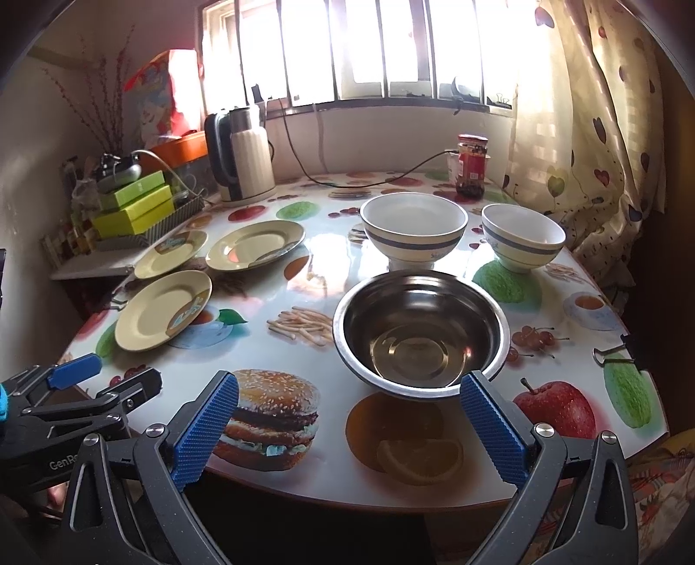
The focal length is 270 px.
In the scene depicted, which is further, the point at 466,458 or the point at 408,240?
the point at 408,240

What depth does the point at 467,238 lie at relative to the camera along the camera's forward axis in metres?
0.353

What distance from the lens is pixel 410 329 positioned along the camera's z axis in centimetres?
22.0

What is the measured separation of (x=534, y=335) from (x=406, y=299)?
13.1 cm

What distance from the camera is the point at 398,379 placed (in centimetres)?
18.8

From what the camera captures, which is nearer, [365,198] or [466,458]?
[466,458]

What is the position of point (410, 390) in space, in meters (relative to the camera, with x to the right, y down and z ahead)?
(0.034, 0.051, 0.134)

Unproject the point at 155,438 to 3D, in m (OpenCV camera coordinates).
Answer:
(-0.059, 0.044, 0.058)

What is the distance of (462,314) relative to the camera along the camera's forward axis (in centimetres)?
20.8

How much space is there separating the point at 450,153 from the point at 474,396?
600mm

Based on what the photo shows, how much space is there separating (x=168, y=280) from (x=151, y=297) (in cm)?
3.7

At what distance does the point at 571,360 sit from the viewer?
0.172 metres

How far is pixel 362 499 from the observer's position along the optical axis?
12.3 centimetres

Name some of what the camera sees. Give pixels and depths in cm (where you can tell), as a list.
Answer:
- jar [471,167]: 45.9 cm
- small white bowl [522,237]
- far-middle plate [255,244]: 37.4 cm
- curtain [587,131]
- steel bowl [420,333]: 21.7 cm
- large white bowl [414,230]

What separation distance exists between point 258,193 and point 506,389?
0.608 m

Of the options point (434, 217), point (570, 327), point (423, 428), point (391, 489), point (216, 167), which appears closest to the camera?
point (391, 489)

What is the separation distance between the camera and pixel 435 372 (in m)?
0.189

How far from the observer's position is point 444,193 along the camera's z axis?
20.85 inches
